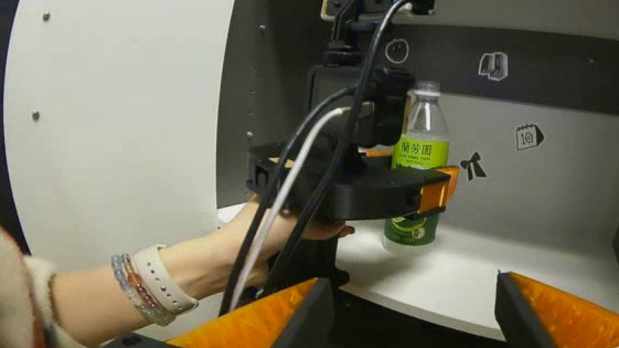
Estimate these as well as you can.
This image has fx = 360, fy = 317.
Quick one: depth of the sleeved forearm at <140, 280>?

~230 mm

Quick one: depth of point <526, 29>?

~351 mm

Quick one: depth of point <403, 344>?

~473 mm

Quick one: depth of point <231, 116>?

~423 mm

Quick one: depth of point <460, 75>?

~423 mm

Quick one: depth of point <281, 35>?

~438 mm

